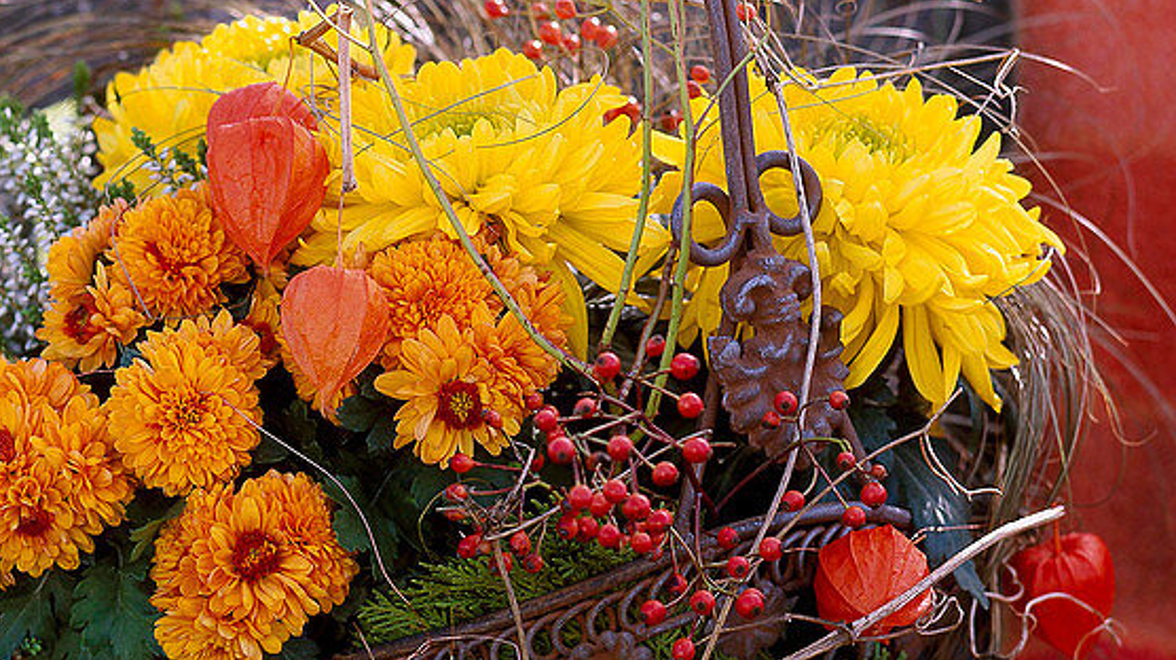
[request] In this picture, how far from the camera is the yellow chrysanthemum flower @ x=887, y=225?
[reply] 815 mm.
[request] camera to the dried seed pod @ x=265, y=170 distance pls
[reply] 811 mm.
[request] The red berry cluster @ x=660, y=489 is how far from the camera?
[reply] 838 mm.
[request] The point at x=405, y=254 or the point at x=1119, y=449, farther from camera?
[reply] The point at x=1119, y=449.
